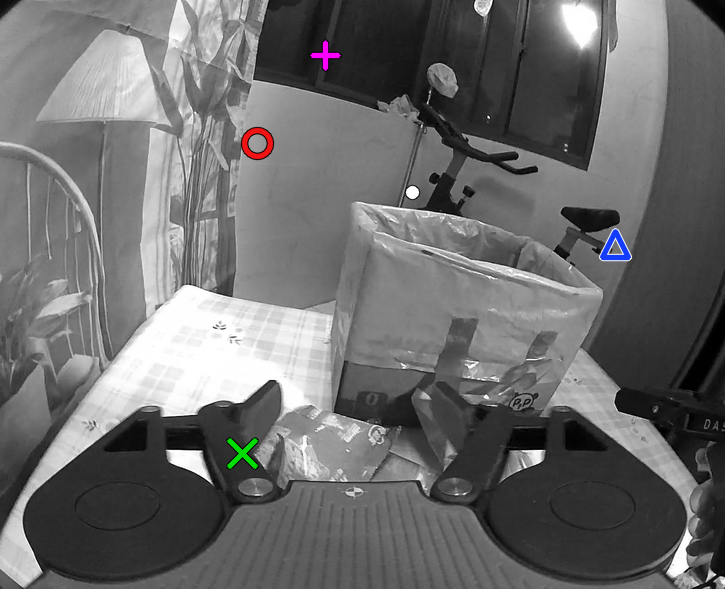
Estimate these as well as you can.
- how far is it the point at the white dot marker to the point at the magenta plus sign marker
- 889 millimetres
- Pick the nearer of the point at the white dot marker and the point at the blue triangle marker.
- the point at the blue triangle marker
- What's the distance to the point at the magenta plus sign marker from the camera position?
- 1168 millimetres
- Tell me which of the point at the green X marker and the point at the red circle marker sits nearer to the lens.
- the point at the green X marker
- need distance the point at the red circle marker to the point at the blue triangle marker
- 1492 millimetres
